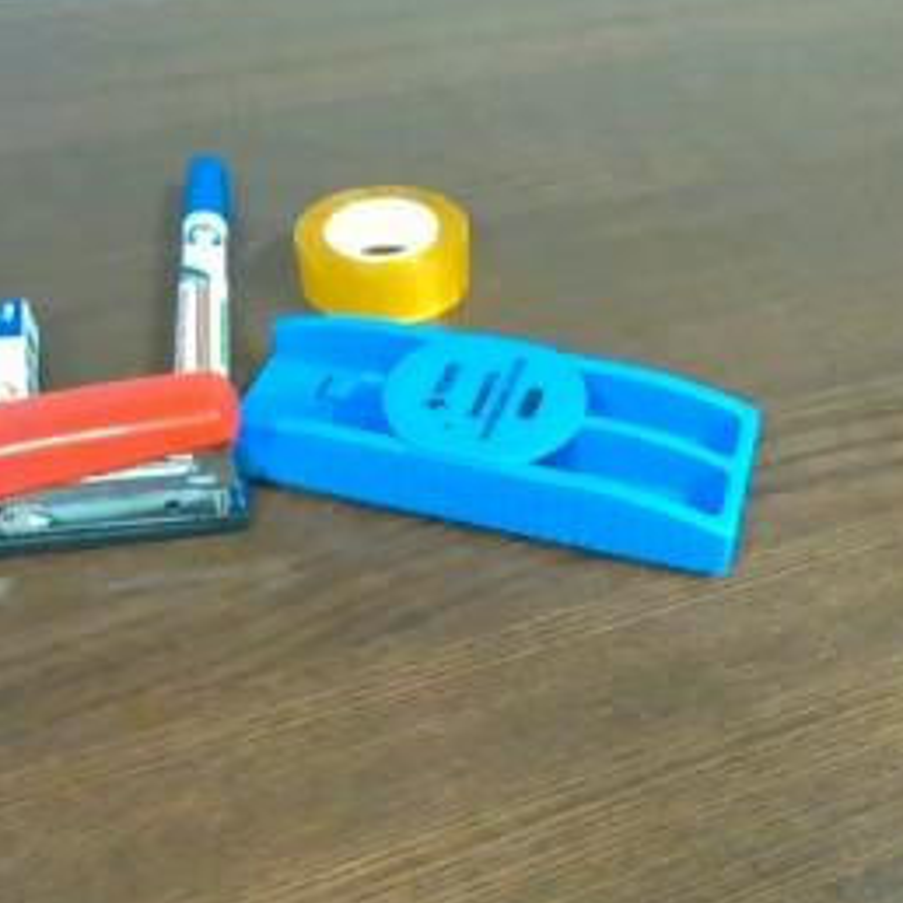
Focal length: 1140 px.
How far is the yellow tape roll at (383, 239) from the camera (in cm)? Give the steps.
Real span ≈ 5.2 cm
Edges: (299, 253), (467, 253)
Span in pixels = 467 - 299 = 168 px
Depth = focal length * real span / span in pixels = 1140 * 5.2 / 168 = 35.3 cm
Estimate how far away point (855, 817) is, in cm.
25.8
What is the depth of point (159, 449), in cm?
27.3
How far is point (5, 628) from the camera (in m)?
0.28
